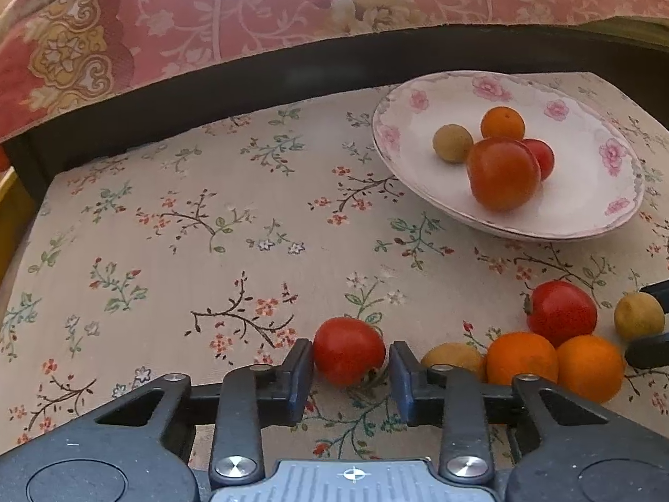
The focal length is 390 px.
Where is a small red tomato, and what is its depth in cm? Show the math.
Location: (347, 347)
Endpoints: (327, 320), (364, 374)
Size in pixels = sqrt((364 - 327)^2 + (374 - 320)^2) = 65 px
Real size: about 2.6 cm
Depth = focal length * real size / size in pixels = 390 * 2.6 / 65 = 15.6 cm
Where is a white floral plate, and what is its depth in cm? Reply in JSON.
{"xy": [592, 190], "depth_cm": 22.7}
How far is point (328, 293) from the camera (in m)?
0.197
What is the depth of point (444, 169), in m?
0.244
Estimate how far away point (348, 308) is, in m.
0.190
